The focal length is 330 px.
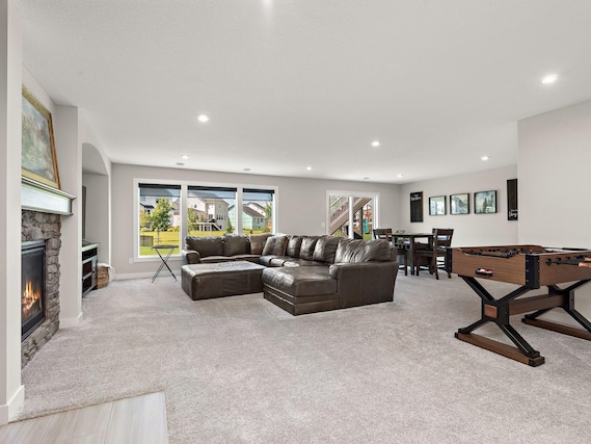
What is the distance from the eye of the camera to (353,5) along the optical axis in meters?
1.86

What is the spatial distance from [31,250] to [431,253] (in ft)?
20.5

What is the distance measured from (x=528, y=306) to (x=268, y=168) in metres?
5.28

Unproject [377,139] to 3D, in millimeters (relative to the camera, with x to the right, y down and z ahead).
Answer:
(1211, -1213, 4827)

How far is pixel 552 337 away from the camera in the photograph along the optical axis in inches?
120

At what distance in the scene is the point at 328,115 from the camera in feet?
12.3

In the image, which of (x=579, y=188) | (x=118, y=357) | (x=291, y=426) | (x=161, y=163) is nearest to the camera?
(x=291, y=426)

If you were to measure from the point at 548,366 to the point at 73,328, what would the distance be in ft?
14.0

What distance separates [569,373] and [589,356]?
0.51 m

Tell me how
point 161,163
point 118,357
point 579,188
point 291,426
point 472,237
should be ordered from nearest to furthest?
1. point 291,426
2. point 118,357
3. point 579,188
4. point 161,163
5. point 472,237

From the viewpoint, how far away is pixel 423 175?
8.10 meters

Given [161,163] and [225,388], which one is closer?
[225,388]

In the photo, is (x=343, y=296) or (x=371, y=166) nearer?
(x=343, y=296)

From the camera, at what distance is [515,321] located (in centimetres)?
355

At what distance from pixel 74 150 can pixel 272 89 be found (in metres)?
2.17

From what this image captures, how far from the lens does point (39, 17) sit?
6.41ft

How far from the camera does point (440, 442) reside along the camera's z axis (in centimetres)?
157

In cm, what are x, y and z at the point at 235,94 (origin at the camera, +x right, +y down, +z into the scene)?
(-58, -123, 312)

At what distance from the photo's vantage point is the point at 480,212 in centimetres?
759

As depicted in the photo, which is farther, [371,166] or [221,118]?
[371,166]

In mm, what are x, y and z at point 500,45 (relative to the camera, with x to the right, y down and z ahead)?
(1414, -1221, 2267)

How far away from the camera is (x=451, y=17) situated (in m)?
1.96

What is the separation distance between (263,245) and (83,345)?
4.46m
